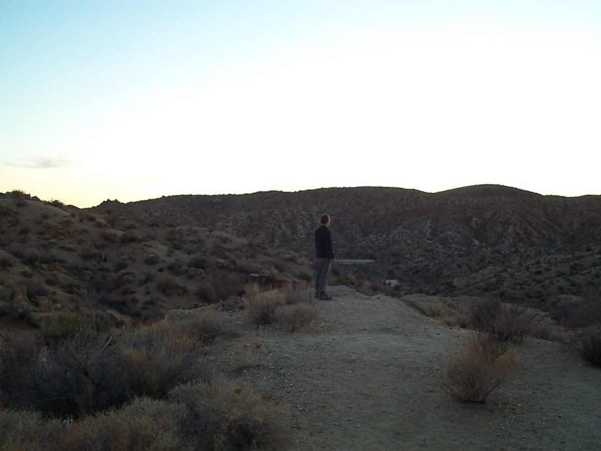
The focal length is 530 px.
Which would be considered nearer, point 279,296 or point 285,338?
point 285,338

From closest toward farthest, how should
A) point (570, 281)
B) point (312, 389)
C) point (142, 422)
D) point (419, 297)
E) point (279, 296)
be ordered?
point (142, 422) < point (312, 389) < point (279, 296) < point (419, 297) < point (570, 281)

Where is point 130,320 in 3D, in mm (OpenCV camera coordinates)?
(-4922, 2751, 15579)

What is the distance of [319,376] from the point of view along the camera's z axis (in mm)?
7535

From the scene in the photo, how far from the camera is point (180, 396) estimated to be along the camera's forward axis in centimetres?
593

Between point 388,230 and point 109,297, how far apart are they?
48250mm

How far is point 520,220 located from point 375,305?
180 ft

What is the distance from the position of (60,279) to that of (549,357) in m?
19.0

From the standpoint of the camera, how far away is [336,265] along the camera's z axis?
3724 centimetres

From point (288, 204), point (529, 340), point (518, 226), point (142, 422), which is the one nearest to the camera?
point (142, 422)

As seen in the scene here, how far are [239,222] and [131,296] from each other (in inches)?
1852

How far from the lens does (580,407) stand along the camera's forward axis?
6244 millimetres

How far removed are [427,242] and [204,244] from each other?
33.4 m

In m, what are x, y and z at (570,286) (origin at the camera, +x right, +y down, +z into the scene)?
(14.22, 3.21, 27.86)

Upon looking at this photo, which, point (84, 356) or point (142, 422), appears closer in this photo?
point (142, 422)

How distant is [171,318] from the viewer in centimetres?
1261

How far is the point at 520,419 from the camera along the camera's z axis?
19.3 ft

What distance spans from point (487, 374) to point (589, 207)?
220 ft

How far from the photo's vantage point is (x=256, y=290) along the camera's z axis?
46.3 ft

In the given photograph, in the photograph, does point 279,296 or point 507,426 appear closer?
point 507,426

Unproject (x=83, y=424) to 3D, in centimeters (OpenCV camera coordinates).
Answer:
(-209, 192, 520)

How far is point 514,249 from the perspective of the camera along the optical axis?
5512 cm

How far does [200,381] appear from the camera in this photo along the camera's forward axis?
632 cm
